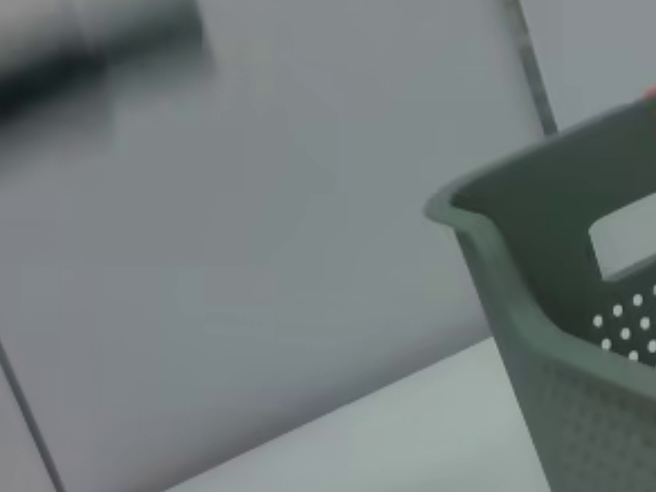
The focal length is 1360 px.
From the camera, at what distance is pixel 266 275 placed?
0.897m

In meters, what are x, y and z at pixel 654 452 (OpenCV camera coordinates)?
(0.092, 0.058, 0.382)

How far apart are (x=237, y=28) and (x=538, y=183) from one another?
0.396 m

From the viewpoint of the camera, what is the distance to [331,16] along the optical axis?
87.8cm

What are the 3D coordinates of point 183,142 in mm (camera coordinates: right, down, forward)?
(-92, -66, 867)

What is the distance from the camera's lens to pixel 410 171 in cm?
91.0

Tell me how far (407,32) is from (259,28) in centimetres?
10.0

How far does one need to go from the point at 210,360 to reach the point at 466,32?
276 millimetres

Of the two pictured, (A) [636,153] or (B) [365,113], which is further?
(B) [365,113]

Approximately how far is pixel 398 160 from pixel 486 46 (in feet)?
0.319

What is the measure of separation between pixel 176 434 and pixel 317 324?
118 millimetres

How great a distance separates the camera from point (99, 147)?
85.4 cm

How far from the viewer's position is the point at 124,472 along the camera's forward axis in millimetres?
894

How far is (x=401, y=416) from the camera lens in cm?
83.6

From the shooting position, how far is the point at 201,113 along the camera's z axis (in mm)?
867

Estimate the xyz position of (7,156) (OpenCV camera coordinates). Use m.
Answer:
(-0.196, -0.055, 0.840)

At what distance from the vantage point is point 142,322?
880 millimetres

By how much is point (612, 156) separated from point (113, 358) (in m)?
0.447

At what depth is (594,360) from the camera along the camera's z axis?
389 mm

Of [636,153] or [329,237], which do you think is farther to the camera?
[329,237]
